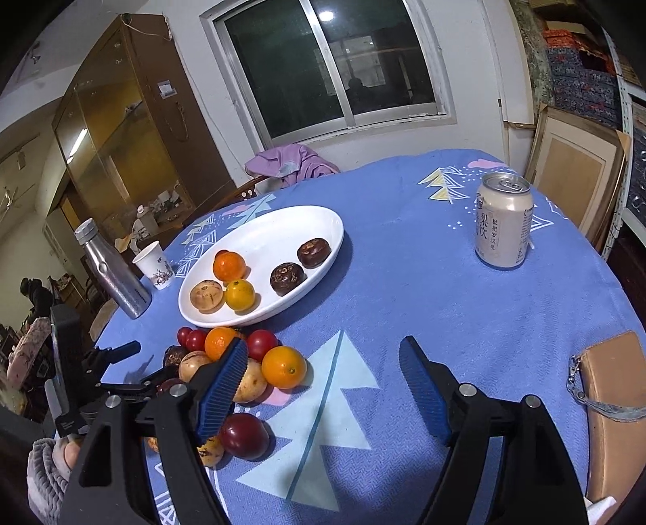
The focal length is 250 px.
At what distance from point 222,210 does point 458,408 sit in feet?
2.44

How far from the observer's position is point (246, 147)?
1.31m

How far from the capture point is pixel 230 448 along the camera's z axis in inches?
5.61

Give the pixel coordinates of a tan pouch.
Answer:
(614, 408)

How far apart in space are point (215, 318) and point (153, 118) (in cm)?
119.2

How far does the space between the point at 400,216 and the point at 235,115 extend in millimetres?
1343

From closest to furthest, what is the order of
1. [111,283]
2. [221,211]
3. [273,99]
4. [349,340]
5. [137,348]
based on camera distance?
[349,340]
[137,348]
[111,283]
[221,211]
[273,99]

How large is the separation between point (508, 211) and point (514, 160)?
1375 mm

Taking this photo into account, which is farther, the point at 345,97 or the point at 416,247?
the point at 345,97

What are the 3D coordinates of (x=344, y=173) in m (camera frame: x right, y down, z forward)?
(0.047, -0.239, 0.552)

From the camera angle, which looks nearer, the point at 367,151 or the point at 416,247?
the point at 416,247

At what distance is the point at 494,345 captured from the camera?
0.17 metres

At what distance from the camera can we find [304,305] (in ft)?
0.91

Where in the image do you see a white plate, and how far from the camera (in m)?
(323, 218), 0.365 m

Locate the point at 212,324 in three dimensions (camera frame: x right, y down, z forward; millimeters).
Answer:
(-119, 52, 241)

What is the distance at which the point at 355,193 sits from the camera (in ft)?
1.50

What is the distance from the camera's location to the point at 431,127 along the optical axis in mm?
1058

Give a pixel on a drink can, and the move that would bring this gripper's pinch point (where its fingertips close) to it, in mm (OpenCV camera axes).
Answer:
[503, 220], offset (166, -88, 56)

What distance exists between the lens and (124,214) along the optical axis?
1412 mm

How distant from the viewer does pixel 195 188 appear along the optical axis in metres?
1.16
